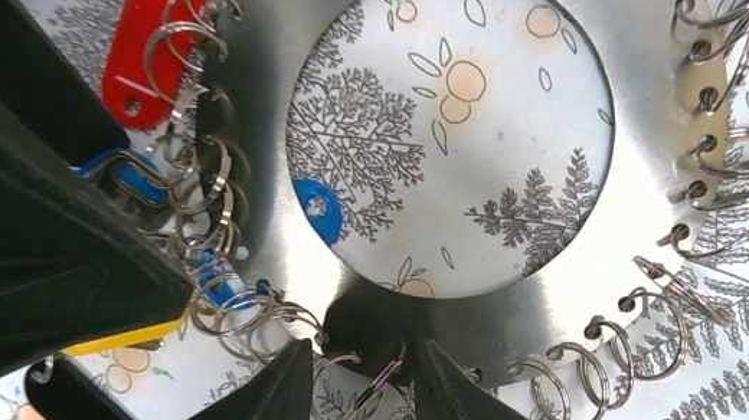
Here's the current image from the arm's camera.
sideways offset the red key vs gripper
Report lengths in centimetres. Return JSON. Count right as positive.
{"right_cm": -6.8}
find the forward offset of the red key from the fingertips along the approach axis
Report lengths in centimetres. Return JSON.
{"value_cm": 6.5}
